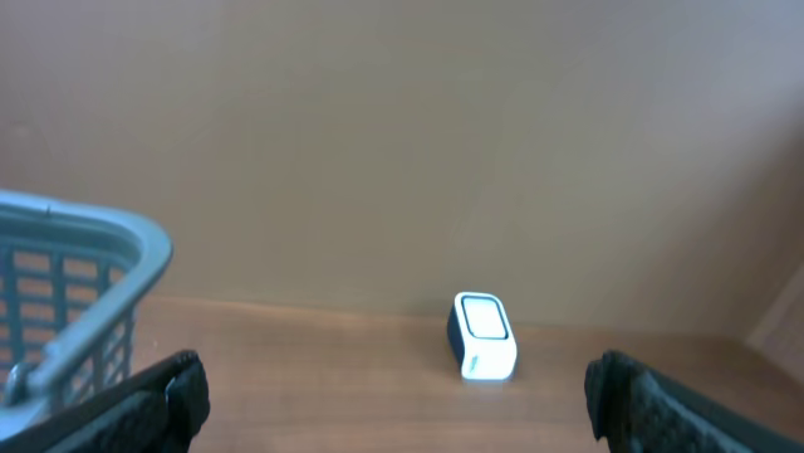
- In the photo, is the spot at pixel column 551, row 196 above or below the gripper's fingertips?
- above
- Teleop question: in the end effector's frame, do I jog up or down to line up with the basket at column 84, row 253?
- down
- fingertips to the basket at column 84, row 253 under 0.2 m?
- no
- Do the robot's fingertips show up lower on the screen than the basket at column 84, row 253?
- yes
